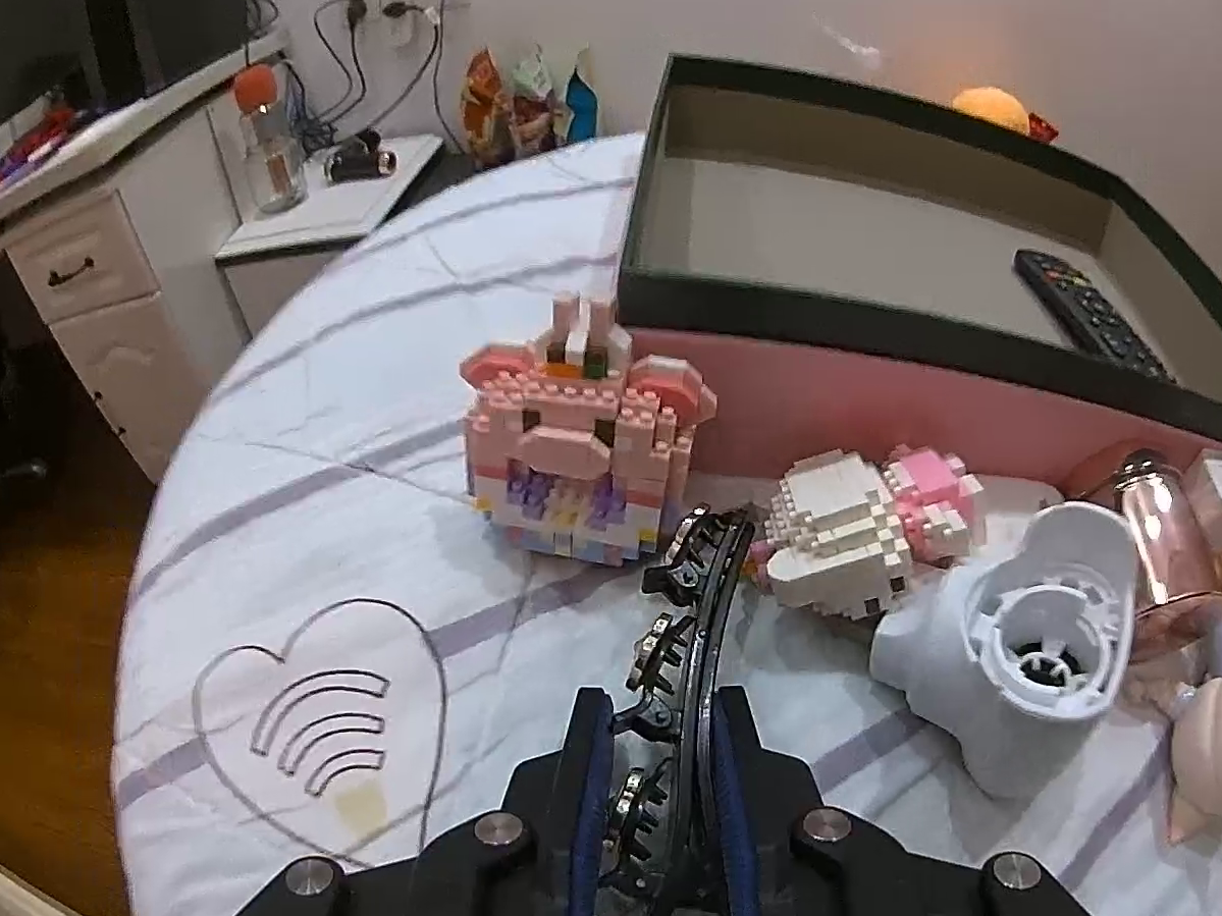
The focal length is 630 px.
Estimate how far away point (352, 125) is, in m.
0.903
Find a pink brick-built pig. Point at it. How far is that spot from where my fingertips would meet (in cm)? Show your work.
Where the fingertips would meet: pixel (652, 709), depth ≈ 13.1 cm
Pink brick-built pig: pixel (575, 433), depth ≈ 12.7 cm
Ahead = object depth − fingertip depth = 12.7 − 13.1 = -0.4 cm
Right of the fingertips ≈ -1.6 cm
Down from the fingertips ≈ -5.8 cm
Distance = √(ahead² + right² + down²) = √((-0.4)² + (-1.6)² + (-5.8)²) = 6.0 cm
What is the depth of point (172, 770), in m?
0.111
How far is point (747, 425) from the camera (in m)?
0.154
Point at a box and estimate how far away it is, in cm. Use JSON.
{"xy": [824, 239], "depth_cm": 24.5}
